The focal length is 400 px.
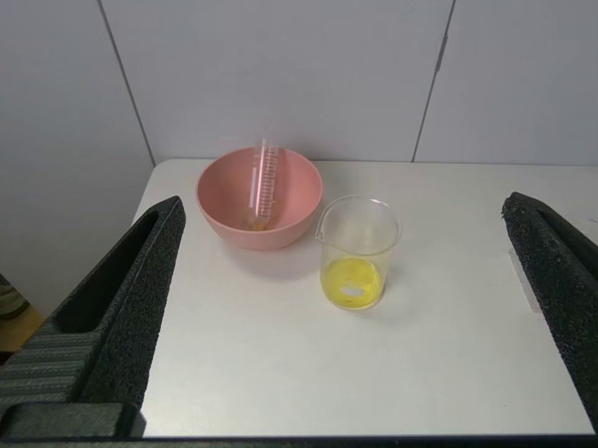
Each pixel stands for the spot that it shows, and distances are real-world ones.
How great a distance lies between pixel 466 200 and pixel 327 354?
1.008 feet

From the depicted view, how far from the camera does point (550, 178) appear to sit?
59.3 cm

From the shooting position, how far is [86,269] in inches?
34.04

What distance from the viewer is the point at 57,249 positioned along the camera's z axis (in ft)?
2.66

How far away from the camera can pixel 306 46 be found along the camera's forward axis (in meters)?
0.48

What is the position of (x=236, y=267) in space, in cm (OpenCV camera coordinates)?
(-7.6, 5.4, 49.5)

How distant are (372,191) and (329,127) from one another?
0.11 m

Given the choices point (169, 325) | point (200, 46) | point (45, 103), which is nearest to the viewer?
point (169, 325)

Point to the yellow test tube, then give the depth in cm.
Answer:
[263,187], 50.4 cm

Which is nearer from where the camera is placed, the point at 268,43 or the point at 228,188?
the point at 268,43

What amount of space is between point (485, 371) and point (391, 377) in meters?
0.10

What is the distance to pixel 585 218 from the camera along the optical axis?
21.21 inches

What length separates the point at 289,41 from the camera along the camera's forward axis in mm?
480

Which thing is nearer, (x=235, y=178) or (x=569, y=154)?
(x=235, y=178)

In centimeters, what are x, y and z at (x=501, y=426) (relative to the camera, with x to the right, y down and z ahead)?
(19.2, 19.1, 37.0)

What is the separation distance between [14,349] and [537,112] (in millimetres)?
1461

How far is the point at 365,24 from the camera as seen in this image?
0.46 metres

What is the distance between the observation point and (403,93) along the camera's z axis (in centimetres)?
52.9
